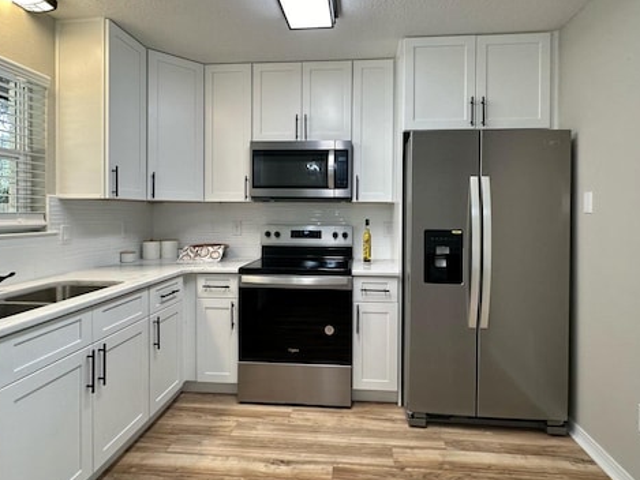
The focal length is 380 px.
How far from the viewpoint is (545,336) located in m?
2.26

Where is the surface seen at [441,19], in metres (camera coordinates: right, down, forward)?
(0.75, -1.36, 2.22)

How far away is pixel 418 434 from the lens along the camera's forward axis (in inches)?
93.0

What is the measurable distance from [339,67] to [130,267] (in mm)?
2151

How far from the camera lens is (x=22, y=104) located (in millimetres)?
2131

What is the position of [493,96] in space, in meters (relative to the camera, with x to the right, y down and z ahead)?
(1.15, -0.96, 2.42)

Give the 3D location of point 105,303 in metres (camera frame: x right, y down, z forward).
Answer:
(-1.03, 0.30, 1.88)

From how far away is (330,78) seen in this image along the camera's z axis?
289 cm

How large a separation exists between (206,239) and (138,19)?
1.75m

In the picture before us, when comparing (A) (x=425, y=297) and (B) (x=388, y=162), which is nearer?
(A) (x=425, y=297)

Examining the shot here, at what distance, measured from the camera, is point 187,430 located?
239 cm

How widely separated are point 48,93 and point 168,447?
221 cm

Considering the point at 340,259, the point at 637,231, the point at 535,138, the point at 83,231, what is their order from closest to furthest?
the point at 637,231 → the point at 535,138 → the point at 83,231 → the point at 340,259

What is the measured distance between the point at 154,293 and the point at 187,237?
115 cm

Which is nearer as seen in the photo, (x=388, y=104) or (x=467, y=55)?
(x=467, y=55)

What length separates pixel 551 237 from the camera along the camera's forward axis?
2.22 meters

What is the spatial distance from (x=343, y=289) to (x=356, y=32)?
1720mm

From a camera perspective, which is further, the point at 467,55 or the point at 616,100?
the point at 467,55

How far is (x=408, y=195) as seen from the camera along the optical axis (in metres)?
2.34

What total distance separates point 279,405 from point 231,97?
2361 mm

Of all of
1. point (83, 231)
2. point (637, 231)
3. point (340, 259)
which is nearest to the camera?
point (637, 231)

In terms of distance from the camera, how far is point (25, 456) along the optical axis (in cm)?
146

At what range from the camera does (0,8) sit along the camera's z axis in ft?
6.44
